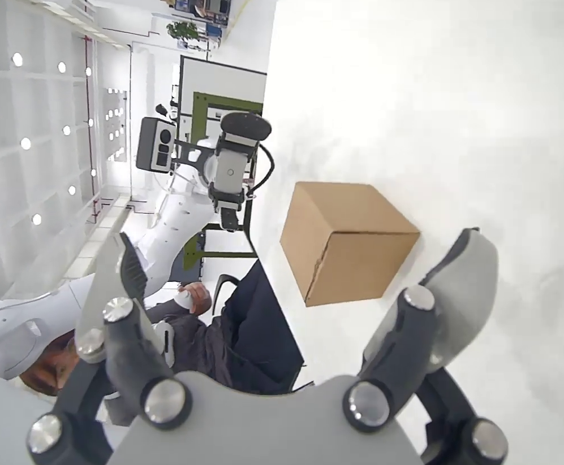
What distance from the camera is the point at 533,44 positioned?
131mm

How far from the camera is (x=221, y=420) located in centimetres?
5.7

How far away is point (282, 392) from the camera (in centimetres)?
83.1

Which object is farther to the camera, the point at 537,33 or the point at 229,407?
the point at 537,33

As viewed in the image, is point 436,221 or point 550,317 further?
point 436,221

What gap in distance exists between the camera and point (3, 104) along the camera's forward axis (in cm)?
389.0

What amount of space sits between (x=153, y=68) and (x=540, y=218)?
7.476 meters

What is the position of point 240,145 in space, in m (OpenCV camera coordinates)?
(-0.056, -0.110, 0.333)

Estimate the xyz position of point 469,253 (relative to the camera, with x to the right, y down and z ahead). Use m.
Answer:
(0.058, 0.007, 0.083)

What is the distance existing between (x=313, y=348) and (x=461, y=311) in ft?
1.209

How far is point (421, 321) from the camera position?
7.4 cm

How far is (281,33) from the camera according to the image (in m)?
0.535

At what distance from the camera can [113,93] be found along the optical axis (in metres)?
5.878

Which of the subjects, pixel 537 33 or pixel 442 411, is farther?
pixel 537 33

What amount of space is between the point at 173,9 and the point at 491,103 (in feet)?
19.403

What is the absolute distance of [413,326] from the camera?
72 mm

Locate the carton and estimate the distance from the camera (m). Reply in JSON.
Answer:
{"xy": [347, 240], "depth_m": 0.205}

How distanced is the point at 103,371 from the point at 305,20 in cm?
52.8
